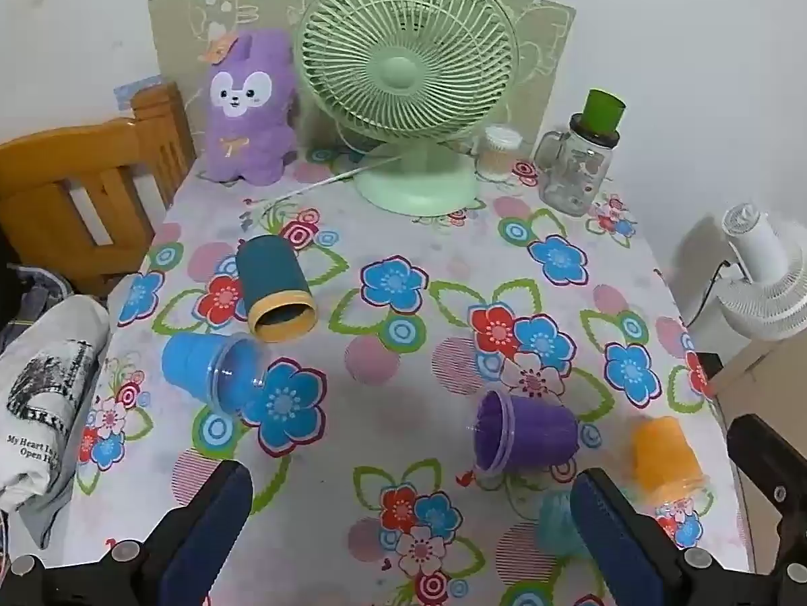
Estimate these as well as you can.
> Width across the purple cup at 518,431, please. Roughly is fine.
It's about 2 in across.
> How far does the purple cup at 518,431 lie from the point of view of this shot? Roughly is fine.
Roughly 12 in from the viewpoint.
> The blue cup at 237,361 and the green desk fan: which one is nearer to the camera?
The green desk fan is closest.
